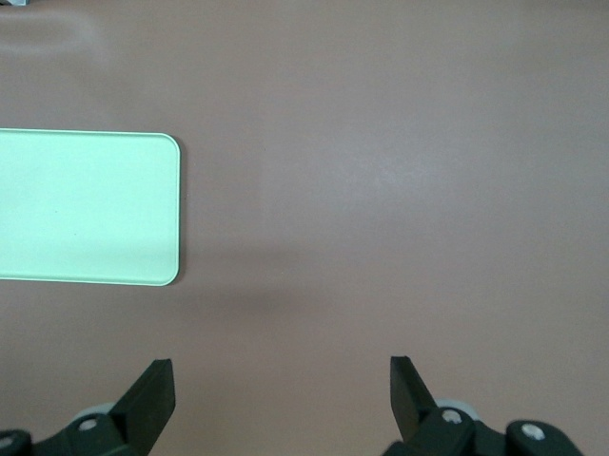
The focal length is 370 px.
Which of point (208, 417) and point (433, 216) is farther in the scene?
point (208, 417)

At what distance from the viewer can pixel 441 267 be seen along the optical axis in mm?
636

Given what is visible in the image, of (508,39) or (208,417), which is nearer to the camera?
(508,39)

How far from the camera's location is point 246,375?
66.4 centimetres

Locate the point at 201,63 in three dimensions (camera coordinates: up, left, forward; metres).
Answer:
(0.283, 0.180, 0.623)

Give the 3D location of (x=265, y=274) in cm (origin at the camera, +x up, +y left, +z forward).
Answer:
(-7.8, 7.3, 64.8)

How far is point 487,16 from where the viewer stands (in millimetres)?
601

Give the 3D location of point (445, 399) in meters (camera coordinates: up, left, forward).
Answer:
(-0.297, -0.242, 0.637)

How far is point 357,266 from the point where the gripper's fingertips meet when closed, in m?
0.488

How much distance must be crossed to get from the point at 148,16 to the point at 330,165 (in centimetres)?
40.0

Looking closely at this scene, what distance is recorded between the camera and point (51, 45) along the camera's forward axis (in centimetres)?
62.9

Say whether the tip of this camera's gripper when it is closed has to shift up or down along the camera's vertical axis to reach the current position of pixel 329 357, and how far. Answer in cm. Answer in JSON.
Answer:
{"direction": "down", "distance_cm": 16.9}

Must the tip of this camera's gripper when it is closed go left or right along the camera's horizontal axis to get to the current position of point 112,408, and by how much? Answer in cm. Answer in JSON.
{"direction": "left", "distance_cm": 5.1}

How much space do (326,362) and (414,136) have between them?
0.423 meters

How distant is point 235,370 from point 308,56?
56.5cm

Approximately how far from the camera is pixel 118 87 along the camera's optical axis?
0.630m

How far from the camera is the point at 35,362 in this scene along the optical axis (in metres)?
0.675

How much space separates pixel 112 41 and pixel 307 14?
1.103 feet

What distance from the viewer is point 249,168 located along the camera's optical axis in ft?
2.080

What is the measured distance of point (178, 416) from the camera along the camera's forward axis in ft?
2.212

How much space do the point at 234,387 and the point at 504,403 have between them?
48.6cm

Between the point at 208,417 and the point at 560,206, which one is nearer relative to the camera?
the point at 560,206

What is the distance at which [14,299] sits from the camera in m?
0.667

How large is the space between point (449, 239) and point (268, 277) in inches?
12.59

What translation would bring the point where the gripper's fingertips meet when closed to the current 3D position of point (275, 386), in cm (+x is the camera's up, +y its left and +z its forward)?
(-22.4, 4.6, 50.0)
